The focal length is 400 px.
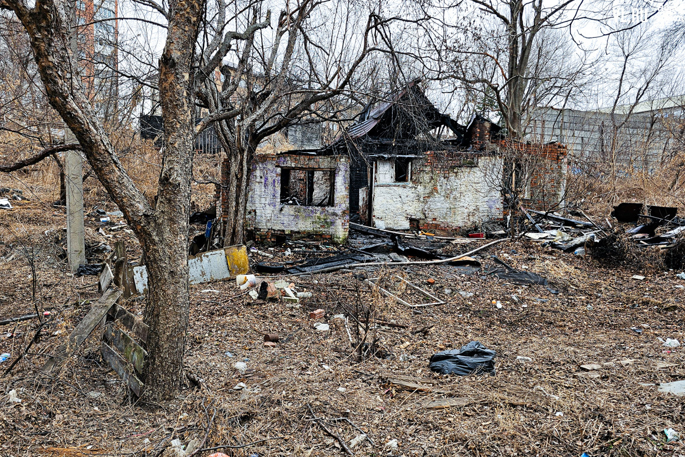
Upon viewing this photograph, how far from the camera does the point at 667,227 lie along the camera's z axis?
9669 mm

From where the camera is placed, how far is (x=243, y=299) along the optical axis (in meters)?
6.38

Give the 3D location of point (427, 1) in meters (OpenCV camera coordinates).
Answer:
(1.50, -4.03, 7.09)

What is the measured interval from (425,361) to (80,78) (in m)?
4.12

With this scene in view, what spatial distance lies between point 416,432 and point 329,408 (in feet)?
2.31

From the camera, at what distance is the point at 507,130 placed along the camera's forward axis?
1591 cm

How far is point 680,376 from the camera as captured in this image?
11.9 feet

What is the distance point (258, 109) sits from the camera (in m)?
8.06

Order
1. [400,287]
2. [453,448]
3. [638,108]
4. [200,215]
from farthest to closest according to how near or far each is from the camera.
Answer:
1. [638,108]
2. [200,215]
3. [400,287]
4. [453,448]

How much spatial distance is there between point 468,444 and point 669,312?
524cm

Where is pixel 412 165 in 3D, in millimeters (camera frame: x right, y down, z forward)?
(2350, -2103, 13485)

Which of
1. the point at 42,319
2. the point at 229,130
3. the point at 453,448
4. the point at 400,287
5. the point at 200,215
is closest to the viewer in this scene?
the point at 453,448

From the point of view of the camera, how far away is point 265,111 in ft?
26.8

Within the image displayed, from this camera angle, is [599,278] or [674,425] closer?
[674,425]

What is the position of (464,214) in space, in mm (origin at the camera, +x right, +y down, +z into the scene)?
(4004, -446, 13179)

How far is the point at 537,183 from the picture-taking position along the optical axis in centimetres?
1413

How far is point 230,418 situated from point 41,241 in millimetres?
7960

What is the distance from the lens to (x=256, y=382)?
3811mm

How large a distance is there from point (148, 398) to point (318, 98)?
6.31 meters

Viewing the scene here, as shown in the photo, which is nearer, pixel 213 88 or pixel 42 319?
pixel 42 319

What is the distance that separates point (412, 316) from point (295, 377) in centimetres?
256

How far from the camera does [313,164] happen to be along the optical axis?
34.7 ft

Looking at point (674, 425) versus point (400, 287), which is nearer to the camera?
point (674, 425)
